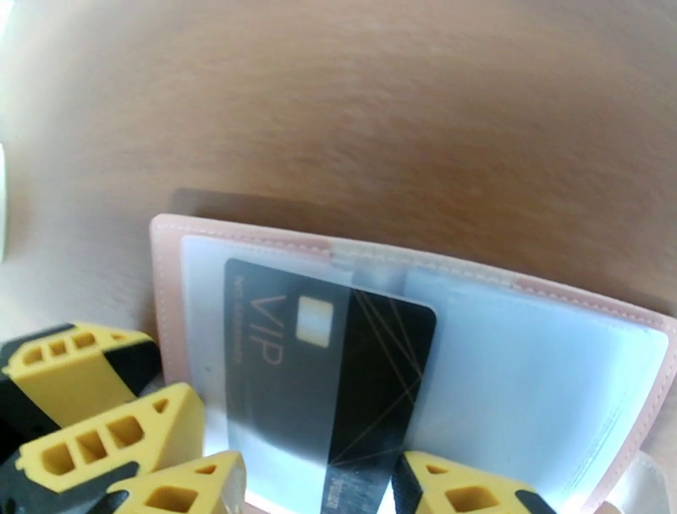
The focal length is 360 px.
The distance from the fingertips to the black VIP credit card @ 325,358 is 0.03m.
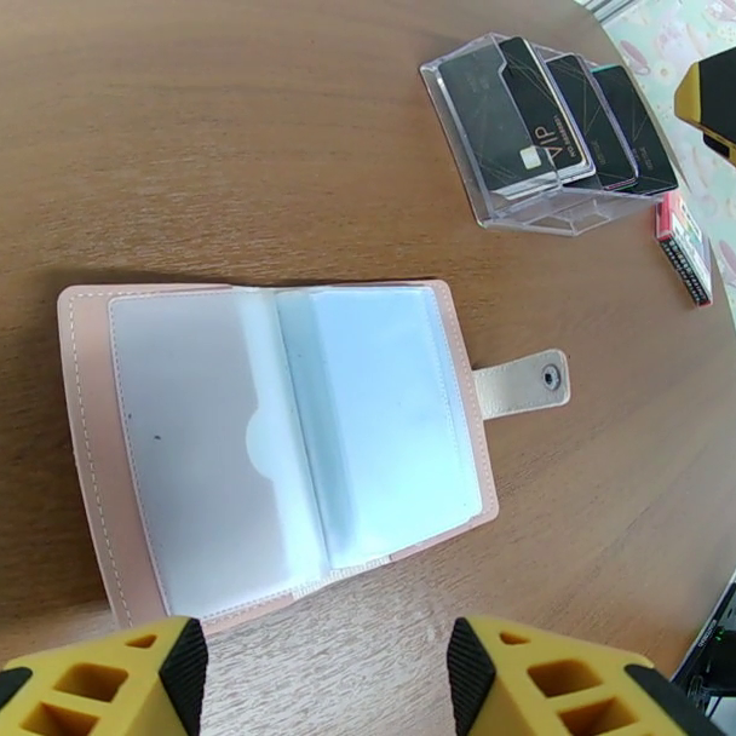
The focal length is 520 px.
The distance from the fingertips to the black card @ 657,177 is 0.28m.
